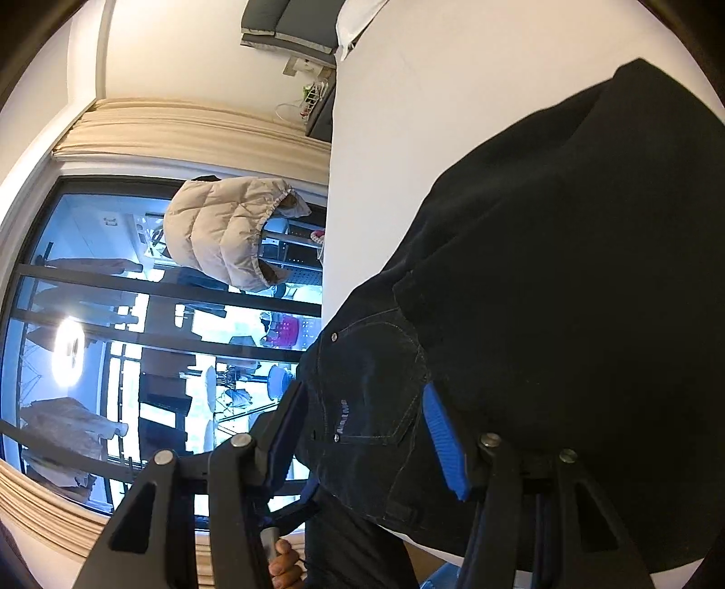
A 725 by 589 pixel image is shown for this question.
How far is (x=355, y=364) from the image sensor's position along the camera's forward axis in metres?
0.275

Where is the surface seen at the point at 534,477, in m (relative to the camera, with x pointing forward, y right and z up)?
(0.063, 0.053, -0.051)

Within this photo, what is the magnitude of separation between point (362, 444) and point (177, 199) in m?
1.311

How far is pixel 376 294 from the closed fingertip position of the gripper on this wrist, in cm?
14.6

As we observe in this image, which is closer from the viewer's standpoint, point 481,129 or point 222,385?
point 481,129

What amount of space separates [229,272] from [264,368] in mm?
1535

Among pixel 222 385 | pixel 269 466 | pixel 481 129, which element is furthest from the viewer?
pixel 222 385

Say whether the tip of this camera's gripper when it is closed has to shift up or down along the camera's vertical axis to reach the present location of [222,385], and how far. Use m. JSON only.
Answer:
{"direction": "down", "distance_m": 0.632}

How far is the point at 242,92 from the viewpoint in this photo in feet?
5.165

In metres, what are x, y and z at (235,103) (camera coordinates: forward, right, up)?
(1.656, -1.066, 1.748)

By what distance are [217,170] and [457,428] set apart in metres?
1.908

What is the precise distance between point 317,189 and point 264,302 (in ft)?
2.838

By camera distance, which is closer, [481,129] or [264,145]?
[481,129]

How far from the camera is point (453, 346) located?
0.169m

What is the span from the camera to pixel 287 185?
4.008 feet

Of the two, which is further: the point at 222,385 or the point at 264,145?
the point at 222,385

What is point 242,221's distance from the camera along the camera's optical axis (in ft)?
3.527

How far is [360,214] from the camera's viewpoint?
44.1cm

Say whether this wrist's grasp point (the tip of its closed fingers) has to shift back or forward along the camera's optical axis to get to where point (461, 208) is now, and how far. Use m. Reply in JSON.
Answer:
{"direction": "forward", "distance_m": 0.041}

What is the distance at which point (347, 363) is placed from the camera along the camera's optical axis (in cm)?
28.8

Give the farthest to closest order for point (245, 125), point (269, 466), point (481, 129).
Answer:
1. point (245, 125)
2. point (481, 129)
3. point (269, 466)

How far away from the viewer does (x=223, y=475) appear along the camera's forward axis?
6.0 centimetres

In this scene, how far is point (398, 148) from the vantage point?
0.357 meters

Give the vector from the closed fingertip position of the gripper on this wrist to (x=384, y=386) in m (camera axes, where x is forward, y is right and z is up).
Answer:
(0.101, 0.017, -0.026)

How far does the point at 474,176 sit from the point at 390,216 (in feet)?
0.617

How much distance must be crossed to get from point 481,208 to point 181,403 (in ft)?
8.879

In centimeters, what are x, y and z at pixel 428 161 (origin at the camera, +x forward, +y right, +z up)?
(28.9, 7.7, 17.9)
